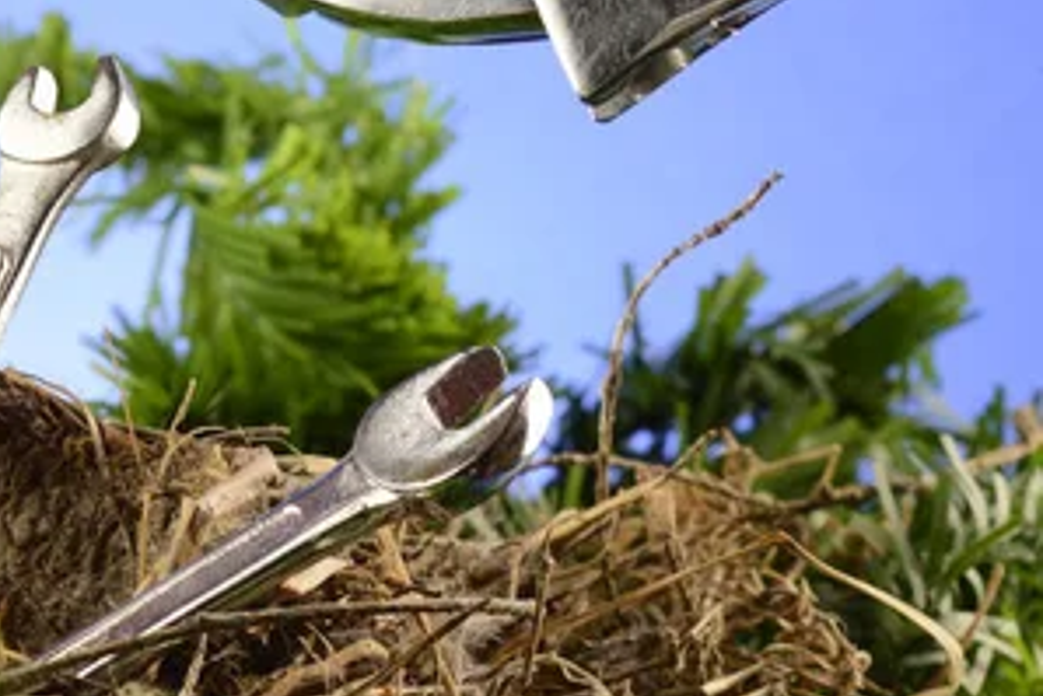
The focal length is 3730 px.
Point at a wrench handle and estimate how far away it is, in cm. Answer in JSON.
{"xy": [243, 564], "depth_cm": 45.1}
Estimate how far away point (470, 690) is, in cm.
45.2
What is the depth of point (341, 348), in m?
0.591
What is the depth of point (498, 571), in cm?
51.1
